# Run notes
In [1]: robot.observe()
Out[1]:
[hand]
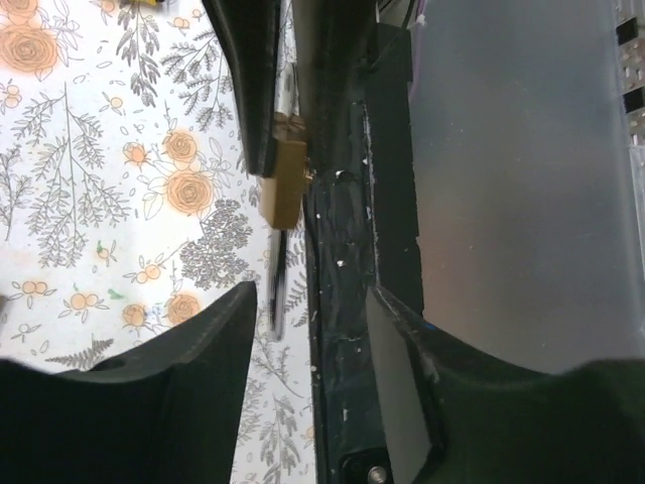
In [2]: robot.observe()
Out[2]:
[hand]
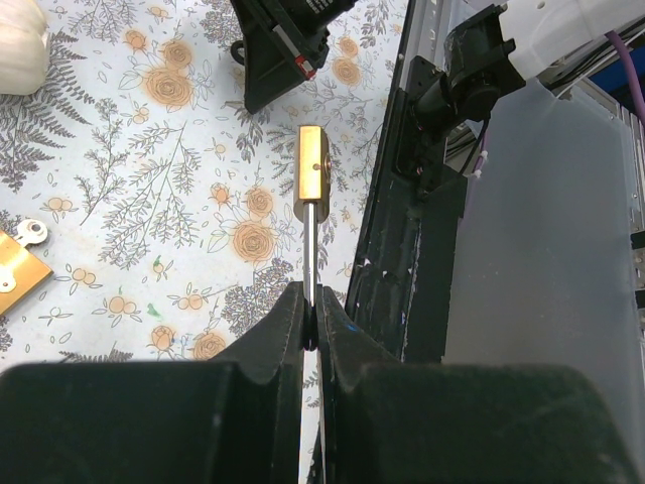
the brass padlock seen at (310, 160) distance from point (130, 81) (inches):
12.6
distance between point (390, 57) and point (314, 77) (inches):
5.3
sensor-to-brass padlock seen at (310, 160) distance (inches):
5.1
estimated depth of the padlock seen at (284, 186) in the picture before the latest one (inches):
4.3
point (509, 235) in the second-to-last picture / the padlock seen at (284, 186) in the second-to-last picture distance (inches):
17.7
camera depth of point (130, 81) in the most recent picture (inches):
14.4
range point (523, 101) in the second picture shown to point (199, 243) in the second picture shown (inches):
23.1
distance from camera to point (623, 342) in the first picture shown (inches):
21.1
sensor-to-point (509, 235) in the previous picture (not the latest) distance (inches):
19.0
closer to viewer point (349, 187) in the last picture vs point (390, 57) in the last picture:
point (349, 187) in the last picture
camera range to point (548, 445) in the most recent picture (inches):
1.2
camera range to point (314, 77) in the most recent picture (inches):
18.3
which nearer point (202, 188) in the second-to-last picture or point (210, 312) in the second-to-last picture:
point (210, 312) in the second-to-last picture
